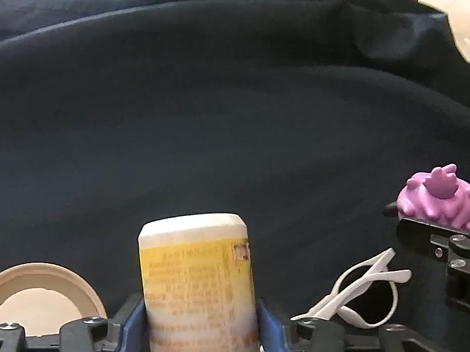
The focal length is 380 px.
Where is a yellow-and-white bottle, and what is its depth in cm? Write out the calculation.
Pixel: (198, 309)
Edge pixels: (148, 318), (255, 307)
Apparent span = sqrt((255 - 148)^2 + (318 - 307)^2) = 108 px
Actual span ≈ 3.6 cm
Distance = focal length * actual span / apparent span = 380 * 3.6 / 108 = 12.7 cm
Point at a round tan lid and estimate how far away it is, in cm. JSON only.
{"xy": [33, 299], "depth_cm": 18.0}
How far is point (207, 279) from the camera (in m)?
0.118
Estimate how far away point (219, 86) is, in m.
0.310
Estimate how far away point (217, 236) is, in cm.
12.1
